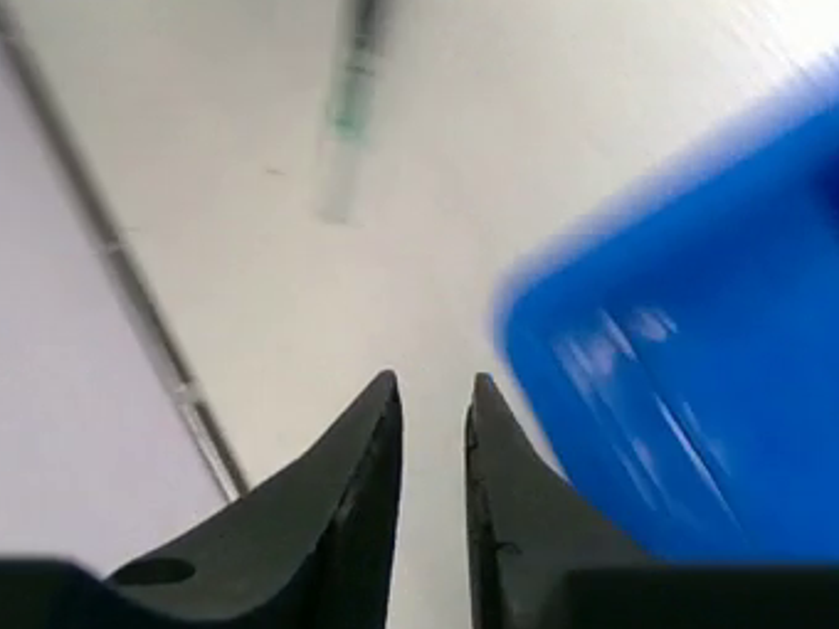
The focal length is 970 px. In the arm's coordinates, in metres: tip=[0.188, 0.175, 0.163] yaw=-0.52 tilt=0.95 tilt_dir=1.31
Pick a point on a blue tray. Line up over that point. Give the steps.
Blue tray: pixel (773, 371)
Spot straight below the gripper: (551, 369)
Error right in the picture: about 0.044 m
Error up in the picture: about -0.004 m
Picture right, in the arm's axes = (cos(yaw), sin(yaw)) = (cos(-0.52), sin(-0.52)) = (0.868, -0.497)
Picture up, in the arm's axes = (-sin(yaw), cos(yaw)) = (0.497, 0.868)
Move = error right * picture right + error up * picture up = 0.044 * (0.868, -0.497) + (-0.004) * (0.497, 0.868) = (0.036, -0.025) m
Target = tip + move = (0.188, 0.175) + (0.036, -0.025) = (0.224, 0.150) m
Distance to move = sqrt(0.036^2 + (-0.025)^2) = 0.044 m
Lined up before moving (within 0.02 m)? 0.044 >= 0.02, so no
